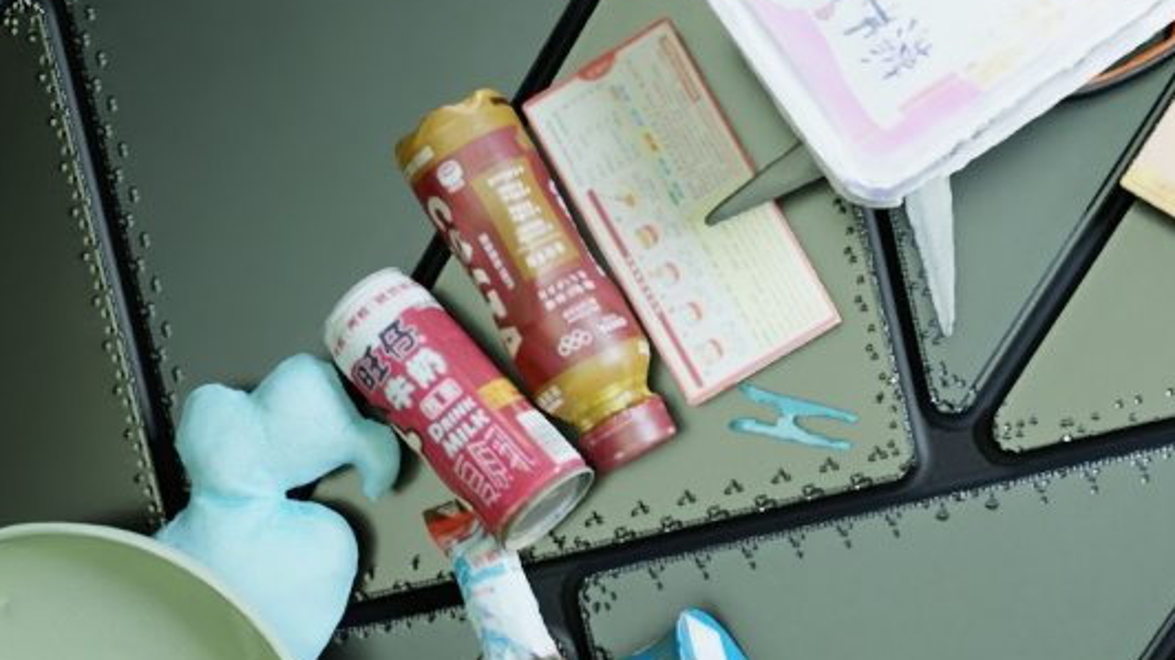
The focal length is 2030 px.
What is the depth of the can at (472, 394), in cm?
91.5
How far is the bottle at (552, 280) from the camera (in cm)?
90.8
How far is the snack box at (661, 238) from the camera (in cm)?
90.7
